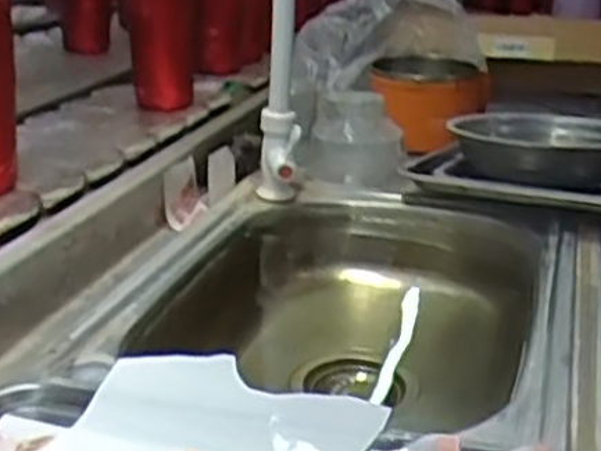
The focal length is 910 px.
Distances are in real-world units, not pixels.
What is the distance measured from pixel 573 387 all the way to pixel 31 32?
118.0 centimetres

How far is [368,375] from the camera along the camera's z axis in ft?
2.403

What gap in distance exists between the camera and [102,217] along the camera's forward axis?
80.8cm

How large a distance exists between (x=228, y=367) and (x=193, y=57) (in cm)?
74.4

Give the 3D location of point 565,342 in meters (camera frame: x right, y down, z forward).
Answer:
(0.189, 0.083, 0.637)

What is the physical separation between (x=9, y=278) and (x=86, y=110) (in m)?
0.469

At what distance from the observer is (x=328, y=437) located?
51.6cm

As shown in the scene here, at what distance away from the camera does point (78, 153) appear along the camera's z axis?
983mm

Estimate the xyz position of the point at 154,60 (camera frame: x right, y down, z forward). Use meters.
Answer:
(-0.183, -0.208, 1.156)

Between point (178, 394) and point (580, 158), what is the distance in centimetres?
48.8

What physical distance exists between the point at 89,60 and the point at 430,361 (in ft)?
2.939

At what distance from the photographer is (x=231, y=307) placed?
83.6cm

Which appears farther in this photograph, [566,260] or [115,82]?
[115,82]

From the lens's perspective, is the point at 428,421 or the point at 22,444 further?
the point at 428,421

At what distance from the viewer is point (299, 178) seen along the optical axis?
981 mm

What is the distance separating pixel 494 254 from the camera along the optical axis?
0.882 metres

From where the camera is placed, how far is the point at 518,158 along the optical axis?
0.876 metres

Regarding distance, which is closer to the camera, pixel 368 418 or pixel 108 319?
pixel 368 418

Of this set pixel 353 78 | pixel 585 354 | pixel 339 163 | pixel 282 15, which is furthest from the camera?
pixel 353 78

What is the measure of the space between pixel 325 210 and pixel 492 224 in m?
0.173

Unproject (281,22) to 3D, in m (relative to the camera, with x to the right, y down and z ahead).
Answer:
(-0.018, -0.187, 0.840)

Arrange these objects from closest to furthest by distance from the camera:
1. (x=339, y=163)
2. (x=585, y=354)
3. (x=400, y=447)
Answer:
(x=400, y=447)
(x=585, y=354)
(x=339, y=163)

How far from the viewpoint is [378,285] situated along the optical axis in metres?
0.847
